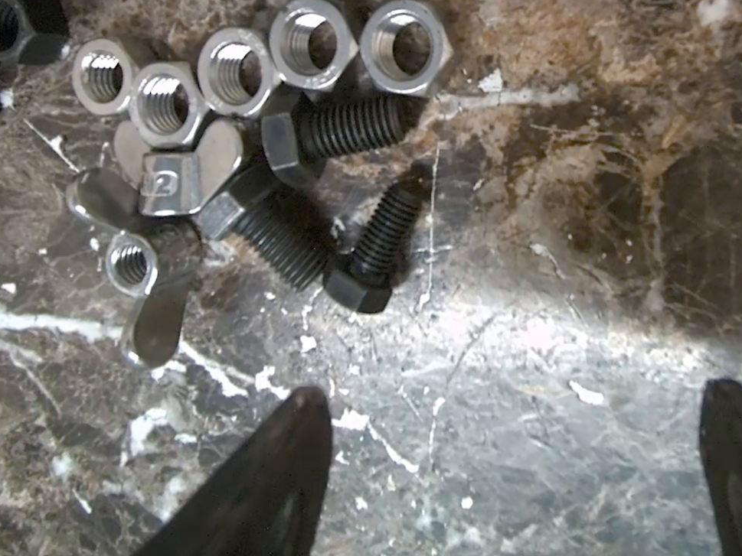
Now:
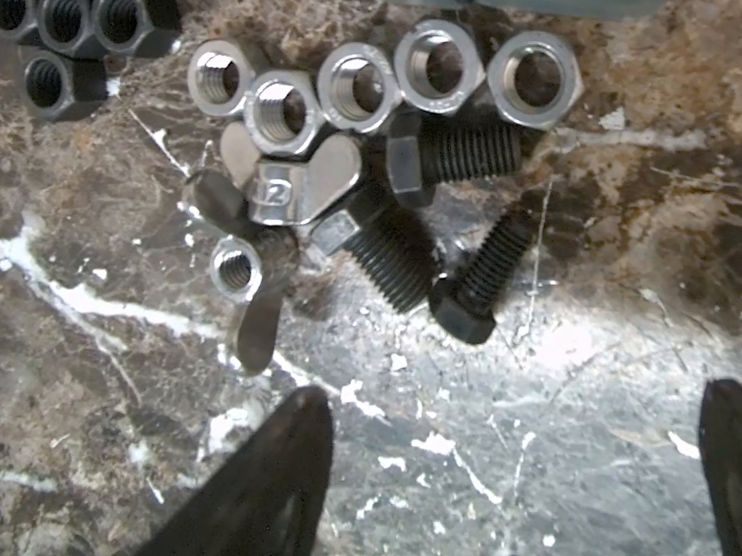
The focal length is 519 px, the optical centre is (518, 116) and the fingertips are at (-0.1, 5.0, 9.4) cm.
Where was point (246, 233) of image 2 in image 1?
[142, 229]
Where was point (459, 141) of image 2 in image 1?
[338, 115]
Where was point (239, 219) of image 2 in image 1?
[134, 216]
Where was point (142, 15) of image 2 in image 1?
[22, 21]
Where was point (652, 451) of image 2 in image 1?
[555, 402]
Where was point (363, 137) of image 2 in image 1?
[245, 120]
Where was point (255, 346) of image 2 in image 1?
[154, 340]
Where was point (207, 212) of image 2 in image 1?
[99, 211]
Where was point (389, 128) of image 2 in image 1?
[267, 107]
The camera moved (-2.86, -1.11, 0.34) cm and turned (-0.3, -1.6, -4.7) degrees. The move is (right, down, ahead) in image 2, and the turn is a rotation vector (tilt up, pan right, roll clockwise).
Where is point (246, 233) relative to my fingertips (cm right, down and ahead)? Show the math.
Same point in image 1: (142, 229)
Lens distortion: small
Without the rotation = (142, 229) rotated by (0.3, 1.6, 4.7) degrees = (156, 194)
Disparity in x = 156 - 246 = -90 px
Pixels from centre = 156 - 518 = -362 px
Depth = (focal length * move right - pixels from centre * move ahead) / disparity = (519 * (-2.86) - (-362) * 0.34) / (-90) = (-1484.34 - (-123.08)) / (-90) = -1361.26 / (-90) = 15.1 cm
Right of the camera ≈ -7.9 cm
Down from the camera ≈ 3.2 cm
Offset = (right, down, depth) - fingertips = (-7.9, 3.2, 15.1) - (-0.1, 5.0, 9.4) = (-7.8, -1.8, 5.7) cm
Would the fingertips close on that exact spot? no
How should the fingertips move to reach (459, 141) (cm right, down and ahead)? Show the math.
Same point in image 1: (338, 115)
Lens distortion: small
Without the rotation = (338, 115) rotated by (0.3, 1.6, 4.7) degrees = (355, 98)
Disparity in x = 355 - 459 = -104 px
Pixels from centre = 355 - 518 = -163 px
Depth = (focal length * move right - pixels from centre * move ahead) / disparity = (519 * (-2.86) - (-163) * 0.34) / (-104) = (-1484.34 - (-55.42)) / (-104) = -1428.92 / (-104) = 13.7 cm
Right of the camera = (x - centre x) * depth / focal length = (459 - 518) * 13.7 / 519 = -1.6 cm
Down from the camera = (y - centre y) * depth / focal length = (141 - 116) * 13.7 / 519 = 0.7 cm
Offset = (right, down, depth) - fingertips = (-1.6, 0.7, 13.7) - (-0.1, 5.0, 9.4) = (-1.5, -4.3, 4.3) cm
Would the fingertips close on that exact spot? no
